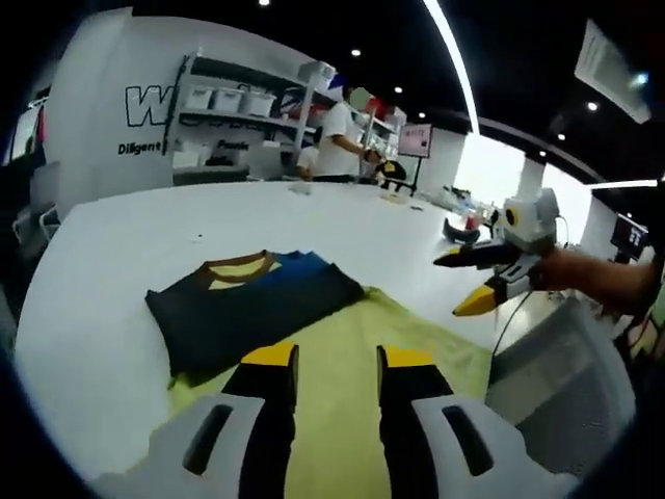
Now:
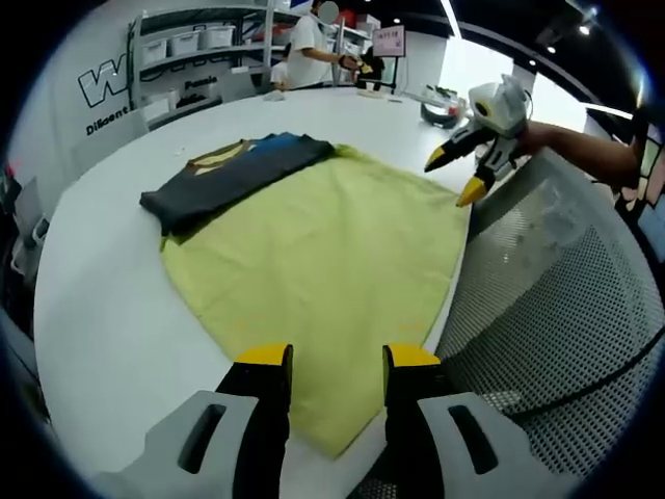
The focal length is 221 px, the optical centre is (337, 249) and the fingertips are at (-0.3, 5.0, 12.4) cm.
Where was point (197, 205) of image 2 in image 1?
[210, 344]
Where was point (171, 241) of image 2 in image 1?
[181, 383]
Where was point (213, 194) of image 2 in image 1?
[228, 333]
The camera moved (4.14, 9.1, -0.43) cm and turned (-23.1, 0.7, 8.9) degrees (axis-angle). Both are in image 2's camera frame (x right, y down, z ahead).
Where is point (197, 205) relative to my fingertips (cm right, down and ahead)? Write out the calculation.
Match in image 1: (210, 344)
Lens distortion: too large to triangulate
Depth ≈ 21.5 cm
Right of the camera ≈ -16.2 cm
Down from the camera ≈ -5.1 cm
Offset = (right, down, depth) - fingertips = (-16.2, -5.1, 21.5) - (-0.3, 5.0, 12.4) = (-15.9, -10.1, 9.1) cm
Between the fingers? no
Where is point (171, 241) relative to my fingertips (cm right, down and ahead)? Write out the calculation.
Match in image 1: (181, 383)
Lens distortion: too large to triangulate
Depth ≈ 18.5 cm
Right of the camera ≈ -17.5 cm
Down from the camera ≈ -0.8 cm
Offset = (right, down, depth) - fingertips = (-17.5, -0.8, 18.5) - (-0.3, 5.0, 12.4) = (-17.2, -5.8, 6.1) cm
Between the fingers? no
